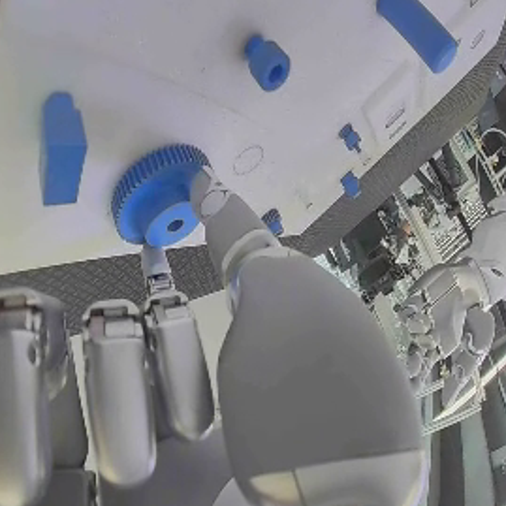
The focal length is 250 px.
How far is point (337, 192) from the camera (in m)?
0.330
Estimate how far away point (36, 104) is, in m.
0.063
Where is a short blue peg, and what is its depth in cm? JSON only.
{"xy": [268, 63], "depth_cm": 7.4}
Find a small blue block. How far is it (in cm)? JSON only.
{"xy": [63, 145], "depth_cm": 6.0}
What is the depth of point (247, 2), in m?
0.071
